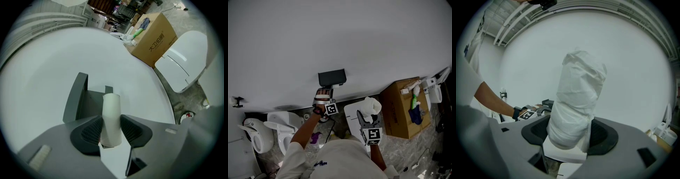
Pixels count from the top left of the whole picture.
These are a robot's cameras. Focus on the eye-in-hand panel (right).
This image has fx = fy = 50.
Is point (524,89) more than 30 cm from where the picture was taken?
Yes
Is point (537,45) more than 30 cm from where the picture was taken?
Yes
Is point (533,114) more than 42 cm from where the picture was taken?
No
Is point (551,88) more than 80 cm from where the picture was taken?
No
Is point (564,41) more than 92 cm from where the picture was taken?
No
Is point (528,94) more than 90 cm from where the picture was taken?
No
